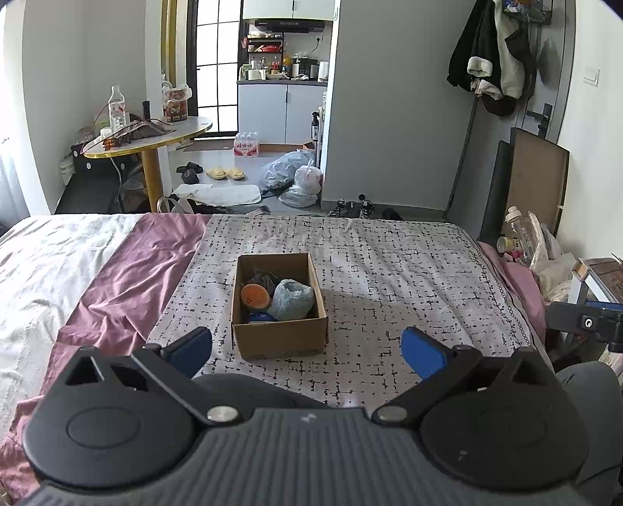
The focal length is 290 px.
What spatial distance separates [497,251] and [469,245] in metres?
0.218

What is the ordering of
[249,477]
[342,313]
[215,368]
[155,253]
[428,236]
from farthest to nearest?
[428,236] → [155,253] → [342,313] → [215,368] → [249,477]

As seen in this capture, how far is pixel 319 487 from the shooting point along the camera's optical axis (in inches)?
1.55

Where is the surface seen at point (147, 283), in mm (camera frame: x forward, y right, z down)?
(637, -395, 59)

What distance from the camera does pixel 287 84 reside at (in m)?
2.401

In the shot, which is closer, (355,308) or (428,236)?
(355,308)

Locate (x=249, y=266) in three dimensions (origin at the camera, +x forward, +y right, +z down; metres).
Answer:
(0.602, -0.122, 0.014)

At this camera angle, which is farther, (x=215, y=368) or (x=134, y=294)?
(x=134, y=294)

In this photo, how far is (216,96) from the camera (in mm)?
2861

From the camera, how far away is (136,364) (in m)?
0.077

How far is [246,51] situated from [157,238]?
9.115ft

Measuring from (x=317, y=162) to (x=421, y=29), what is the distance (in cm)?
115.7

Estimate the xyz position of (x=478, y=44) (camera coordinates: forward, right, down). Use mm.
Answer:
(899, 812, -1020)

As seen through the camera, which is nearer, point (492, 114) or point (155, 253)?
point (155, 253)

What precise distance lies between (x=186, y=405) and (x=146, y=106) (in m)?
1.264

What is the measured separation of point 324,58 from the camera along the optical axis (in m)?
2.517

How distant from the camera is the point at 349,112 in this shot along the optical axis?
4.997ft

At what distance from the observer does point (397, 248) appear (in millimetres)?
810

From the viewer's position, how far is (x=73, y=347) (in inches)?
17.63

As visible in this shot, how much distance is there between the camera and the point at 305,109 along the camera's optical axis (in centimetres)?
254.4

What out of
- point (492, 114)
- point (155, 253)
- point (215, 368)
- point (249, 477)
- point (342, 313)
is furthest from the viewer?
point (492, 114)

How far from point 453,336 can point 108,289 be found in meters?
0.824

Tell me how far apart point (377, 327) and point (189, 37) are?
3.492 m
